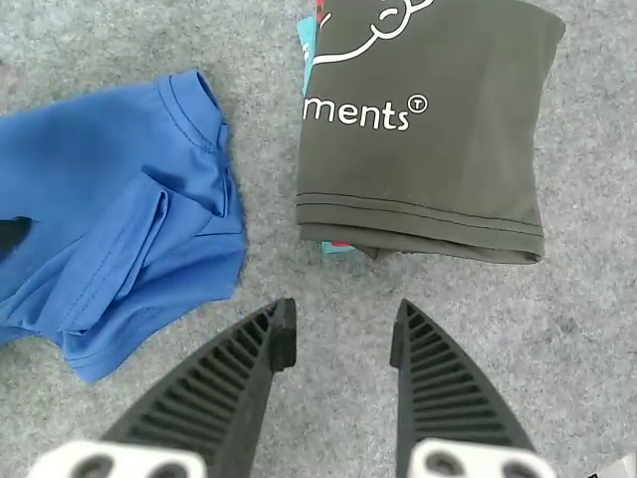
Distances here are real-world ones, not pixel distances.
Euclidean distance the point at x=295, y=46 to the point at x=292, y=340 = 27 cm.
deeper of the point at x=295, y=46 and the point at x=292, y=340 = The point at x=295, y=46.
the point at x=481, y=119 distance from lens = 27 cm.
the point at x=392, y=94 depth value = 28 cm.
